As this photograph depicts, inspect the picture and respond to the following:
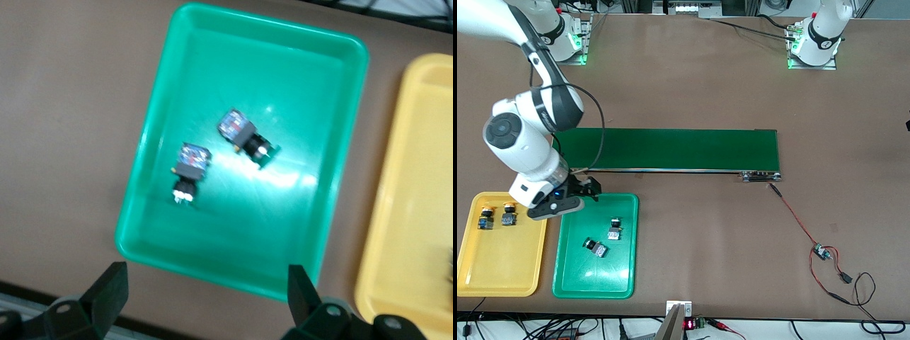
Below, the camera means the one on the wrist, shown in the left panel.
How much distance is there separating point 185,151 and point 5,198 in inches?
10.38

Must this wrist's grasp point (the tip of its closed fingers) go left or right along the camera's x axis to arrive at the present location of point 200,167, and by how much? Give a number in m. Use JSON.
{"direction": "left", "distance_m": 0.023}

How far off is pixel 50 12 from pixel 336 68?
0.401 m

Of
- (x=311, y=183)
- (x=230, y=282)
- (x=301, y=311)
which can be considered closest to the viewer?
(x=301, y=311)

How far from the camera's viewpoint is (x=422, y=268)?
0.341 metres

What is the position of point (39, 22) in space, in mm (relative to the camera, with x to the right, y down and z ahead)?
(-265, -209, 382)

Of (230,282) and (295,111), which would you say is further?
(295,111)

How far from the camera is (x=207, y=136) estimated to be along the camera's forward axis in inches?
14.33

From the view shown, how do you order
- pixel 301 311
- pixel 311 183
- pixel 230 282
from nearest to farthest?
pixel 301 311 → pixel 230 282 → pixel 311 183

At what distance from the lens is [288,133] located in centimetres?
35.8

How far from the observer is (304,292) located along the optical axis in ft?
0.389

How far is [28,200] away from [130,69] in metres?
0.227

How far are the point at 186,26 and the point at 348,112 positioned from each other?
235 mm

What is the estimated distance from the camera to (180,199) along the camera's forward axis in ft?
1.140

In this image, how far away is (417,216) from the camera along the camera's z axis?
343 millimetres

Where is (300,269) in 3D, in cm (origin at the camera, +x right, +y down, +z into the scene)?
(3.6, 5.0, 13.8)

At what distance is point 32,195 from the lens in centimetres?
37.1

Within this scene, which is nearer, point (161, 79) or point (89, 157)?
point (161, 79)

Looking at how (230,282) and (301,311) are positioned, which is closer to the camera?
(301,311)

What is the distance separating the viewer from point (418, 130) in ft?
1.142

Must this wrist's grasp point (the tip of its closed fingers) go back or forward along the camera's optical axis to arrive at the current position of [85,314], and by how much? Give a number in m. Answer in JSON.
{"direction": "back", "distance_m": 0.056}

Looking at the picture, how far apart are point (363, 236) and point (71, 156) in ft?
1.311

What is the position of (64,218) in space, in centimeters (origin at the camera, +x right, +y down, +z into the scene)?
(-22.2, 6.5, 36.7)

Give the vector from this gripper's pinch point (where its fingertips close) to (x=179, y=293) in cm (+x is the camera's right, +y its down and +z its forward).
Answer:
(-5.3, 10.0, 19.2)

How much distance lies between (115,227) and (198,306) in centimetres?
14.7

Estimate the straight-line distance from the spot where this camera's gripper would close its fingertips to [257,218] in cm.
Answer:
19.7

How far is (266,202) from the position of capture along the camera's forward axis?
355 mm
